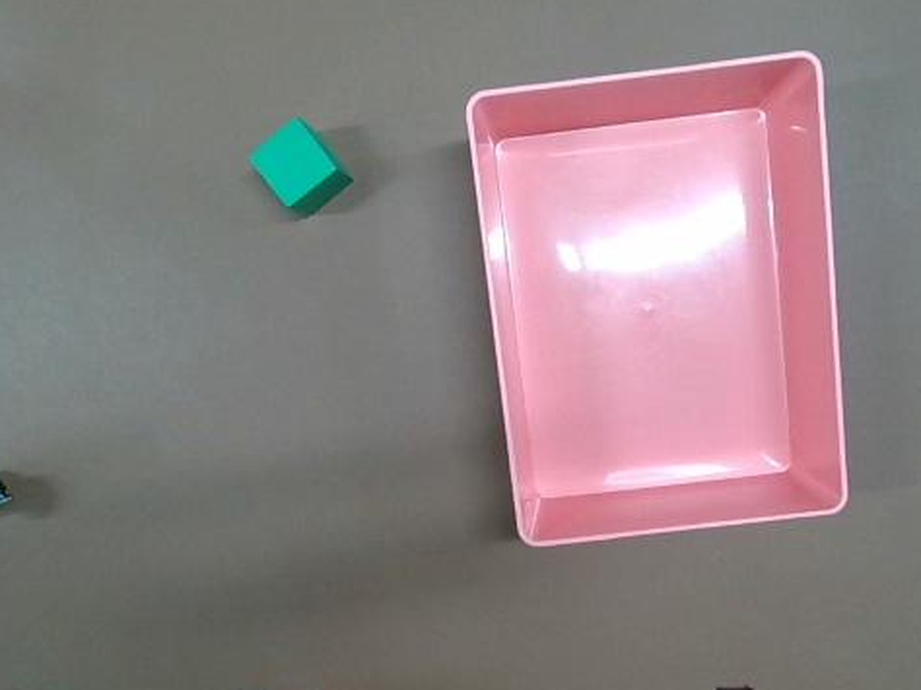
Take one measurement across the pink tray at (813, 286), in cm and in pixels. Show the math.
Physical size ≈ 32.5 cm
Opposite edges: (641, 75), (696, 527)
Size in the image = sqrt((696 - 641)^2 + (527 - 75)^2) = 455 px
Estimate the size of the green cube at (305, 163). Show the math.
Physical size ≈ 5.3 cm
Opposite edges: (273, 191), (326, 146)
Size in the image = sqrt((326 - 273)^2 + (191 - 146)^2) = 70 px
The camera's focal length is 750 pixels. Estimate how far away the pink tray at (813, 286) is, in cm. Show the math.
Depth = focal length * physical size / size in the image = 750 * 32.5 / 455 = 53.6 cm
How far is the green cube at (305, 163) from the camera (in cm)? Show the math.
Depth = focal length * physical size / size in the image = 750 * 5.3 / 70 = 56.8 cm
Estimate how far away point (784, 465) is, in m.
0.64
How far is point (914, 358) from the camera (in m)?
0.62
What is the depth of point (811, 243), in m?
0.55
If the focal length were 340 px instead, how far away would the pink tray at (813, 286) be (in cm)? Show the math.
Depth = focal length * physical size / size in the image = 340 * 32.5 / 455 = 24.3 cm
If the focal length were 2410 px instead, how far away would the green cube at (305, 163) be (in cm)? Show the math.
Depth = focal length * physical size / size in the image = 2410 * 5.3 / 70 = 182.5 cm
